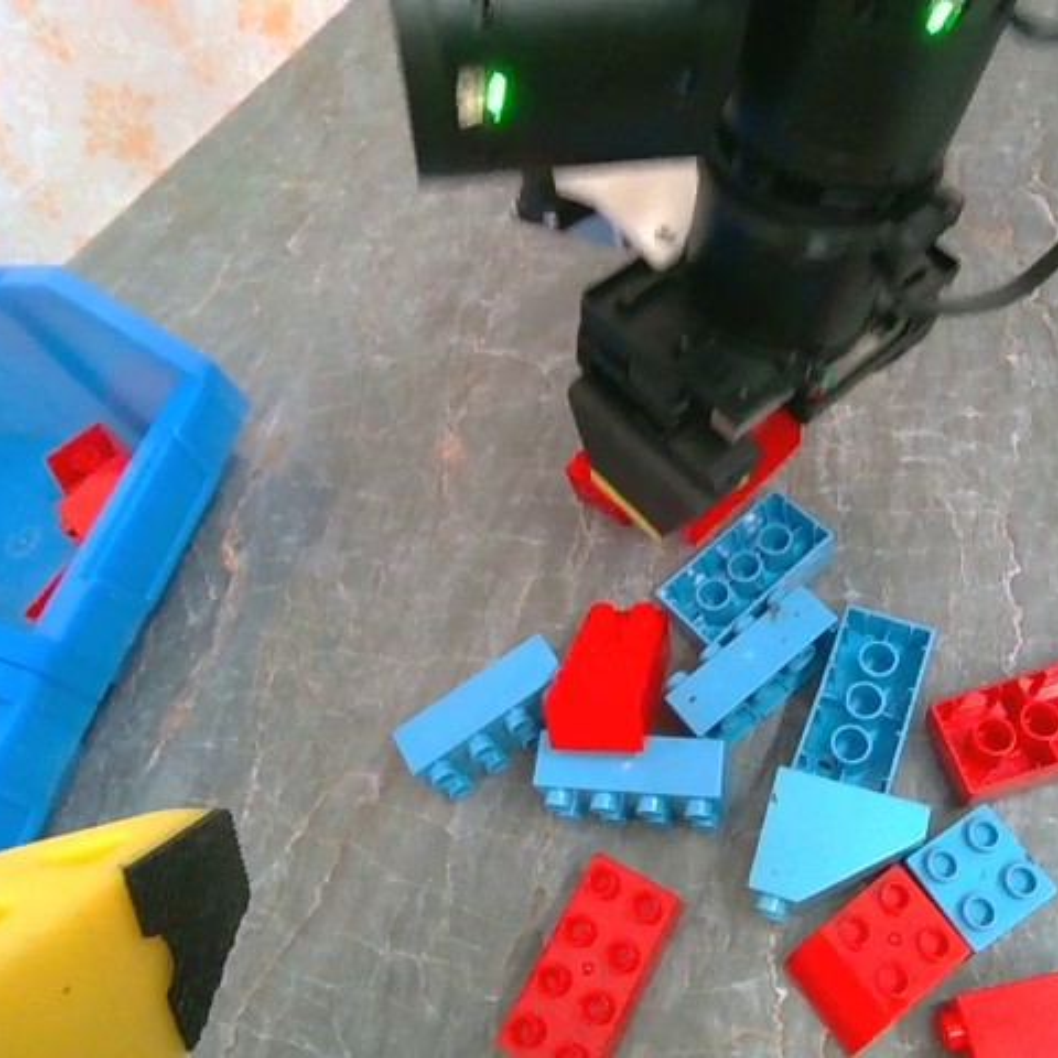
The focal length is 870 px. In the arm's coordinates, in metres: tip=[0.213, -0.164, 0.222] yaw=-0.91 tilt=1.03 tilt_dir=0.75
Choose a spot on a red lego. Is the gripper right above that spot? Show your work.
Red lego: pixel (576, 1003)
Going straight down, the gripper lands at: (772, 1001)
Offset right in the image ~ -0.058 m
Offset up in the image ~ -0.002 m
Image right, in the arm's axes = (cos(yaw), sin(yaw)) = (cos(-0.91), sin(-0.91)) = (0.614, -0.790)
Image up, in the arm's axes = (-sin(yaw), cos(yaw)) = (0.790, 0.614)
Move = offset right * image right + offset up * image up = -0.058 * (0.614, -0.790) + (-0.002) * (0.790, 0.614) = (-0.037, 0.045) m
Goal = tip + move = (0.213, -0.164) + (-0.037, 0.045) = (0.176, -0.119) m
Length of the move = sqrt((-0.037)**2 + 0.045**2) = 0.058 m
Lined up (within 0.02 m)? 0.058 >= 0.02, so no
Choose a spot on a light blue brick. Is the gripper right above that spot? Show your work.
Light blue brick: pixel (463, 739)
Going straight down, the gripper lands at: (772, 1001)
Offset right in the image ~ -0.099 m
Offset up in the image ~ 0.080 m
Image right, in the arm's axes = (cos(yaw), sin(yaw)) = (cos(-0.91), sin(-0.91)) = (0.614, -0.790)
Image up, in the arm's axes = (-sin(yaw), cos(yaw)) = (0.790, 0.614)
Move = offset right * image right + offset up * image up = -0.099 * (0.614, -0.790) + 0.080 * (0.790, 0.614) = (0.002, 0.127) m
Goal = tip + move = (0.213, -0.164) + (0.002, 0.127) = (0.215, -0.037) m
Length of the move = sqrt(0.002**2 + 0.127**2) = 0.127 m
Lined up (within 0.02 m)? 0.127 >= 0.02, so no
